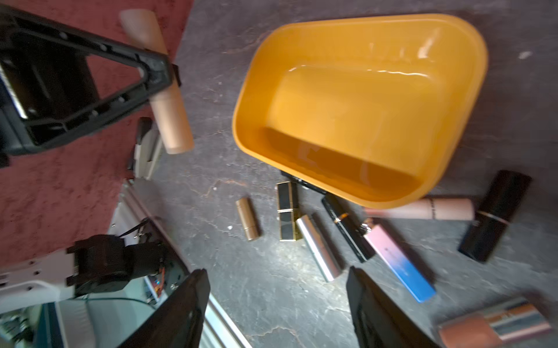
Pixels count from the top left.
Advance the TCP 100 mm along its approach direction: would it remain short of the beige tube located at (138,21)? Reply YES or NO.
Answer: NO.
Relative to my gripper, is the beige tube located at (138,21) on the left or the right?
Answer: Left.
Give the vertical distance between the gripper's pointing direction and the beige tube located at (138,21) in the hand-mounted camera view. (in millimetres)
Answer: Up by 110 mm.
